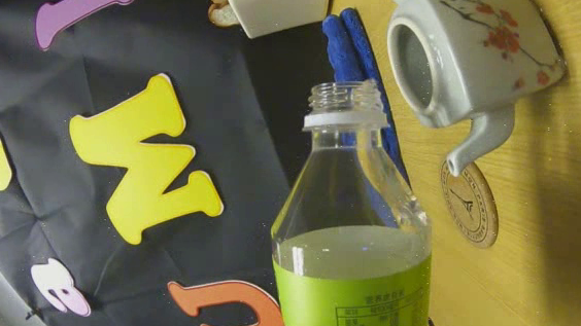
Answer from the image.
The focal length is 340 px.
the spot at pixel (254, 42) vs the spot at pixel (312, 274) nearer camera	spot at pixel (312, 274)
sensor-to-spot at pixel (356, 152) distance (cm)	10.4
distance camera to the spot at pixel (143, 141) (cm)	65.9
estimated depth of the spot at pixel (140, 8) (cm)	59.7
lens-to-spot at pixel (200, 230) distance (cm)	69.5
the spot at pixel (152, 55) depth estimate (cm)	62.8
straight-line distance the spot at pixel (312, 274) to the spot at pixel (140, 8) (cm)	74.6
